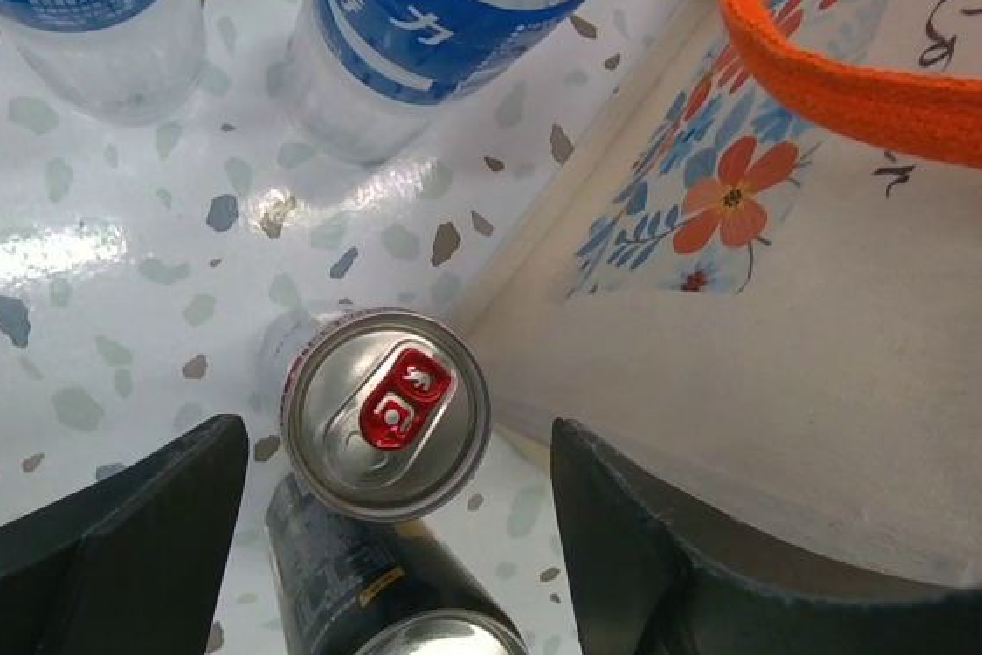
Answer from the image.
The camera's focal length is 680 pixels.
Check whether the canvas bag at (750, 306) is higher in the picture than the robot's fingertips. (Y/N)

Y

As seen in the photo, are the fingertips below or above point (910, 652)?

above

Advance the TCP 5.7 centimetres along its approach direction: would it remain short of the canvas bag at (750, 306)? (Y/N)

N

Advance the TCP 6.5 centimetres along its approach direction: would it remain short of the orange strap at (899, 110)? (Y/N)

N

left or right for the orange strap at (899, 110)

right

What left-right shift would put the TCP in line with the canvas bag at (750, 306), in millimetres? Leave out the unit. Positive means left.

-86

